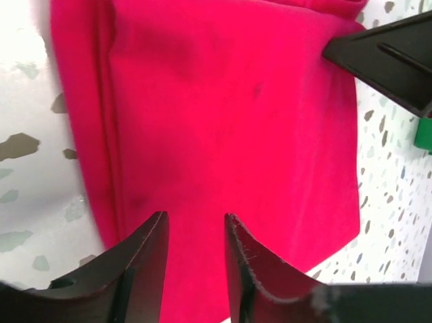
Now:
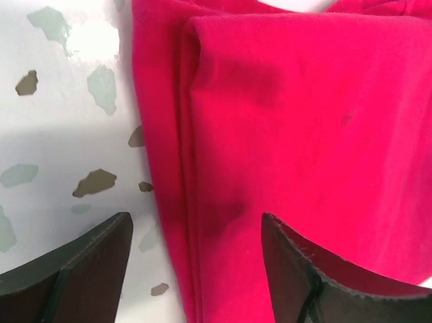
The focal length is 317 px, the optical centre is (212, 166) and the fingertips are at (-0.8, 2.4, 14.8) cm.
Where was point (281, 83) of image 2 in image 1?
[195, 55]
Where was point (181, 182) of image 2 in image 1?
[106, 150]
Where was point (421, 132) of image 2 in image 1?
[326, 112]
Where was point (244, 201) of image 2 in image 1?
[166, 166]
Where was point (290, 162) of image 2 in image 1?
[208, 130]
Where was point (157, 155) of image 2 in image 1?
[81, 123]
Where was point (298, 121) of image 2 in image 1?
[213, 92]
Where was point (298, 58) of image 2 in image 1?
[208, 31]
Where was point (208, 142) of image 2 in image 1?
[128, 106]
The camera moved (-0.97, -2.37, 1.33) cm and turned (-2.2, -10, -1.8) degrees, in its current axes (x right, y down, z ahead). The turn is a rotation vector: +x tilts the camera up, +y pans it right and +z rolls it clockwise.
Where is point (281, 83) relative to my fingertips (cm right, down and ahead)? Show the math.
Match in image 1: (195, 55)
Lens distortion: small
Corrected for the turn = (195, 55) rotated by (2.2, 10, 1.8) degrees = (254, 41)
Disparity in y = 41 - 83 = -42 px
Pixels from centre = 41 - 166 = -125 px
Depth = (focal length × move down - pixels from centre × move ahead) / disparity = (317 × (-2.37) - (-125) × 1.33) / (-42) = (-751.29 - (-166.25)) / (-42) = -585.04 / (-42) = 13.9 cm
Right of the camera = (x - centre x) × depth / focal length = (281 - 212) × 13.9 / 317 = 3.0 cm
Down from the camera = (y - centre y) × depth / focal length = (83 - 166) × 13.9 / 317 = -3.6 cm
Offset = (right, down, depth) - fingertips = (3.0, -3.6, 13.9) - (-0.8, 2.4, 14.8) = (3.8, -6.0, -0.9) cm
If I closed now, would that point be between the fingertips? no
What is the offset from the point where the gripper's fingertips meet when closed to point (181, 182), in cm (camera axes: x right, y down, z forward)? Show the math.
Match in image 1: (106, 150)
Lens distortion: small
Corrected for the turn = (106, 150) rotated by (2.2, 10, 1.8) degrees = (165, 136)
Disparity in y = 136 - 182 = -46 px
Pixels from centre = 136 - 166 = -30 px
Depth = (focal length × move down - pixels from centre × move ahead) / disparity = (317 × (-2.37) - (-30) × 1.33) / (-46) = (-751.29 - (-39.9)) / (-46) = -711.39 / (-46) = 15.5 cm
Right of the camera = (x - centre x) × depth / focal length = (181 - 212) × 15.5 / 317 = -1.5 cm
Down from the camera = (y - centre y) × depth / focal length = (182 - 166) × 15.5 / 317 = 0.8 cm
Offset = (right, down, depth) - fingertips = (-1.5, 0.8, 15.5) - (-0.8, 2.4, 14.8) = (-0.7, -1.6, 0.7) cm
If I closed now, would that point be between the fingertips? no
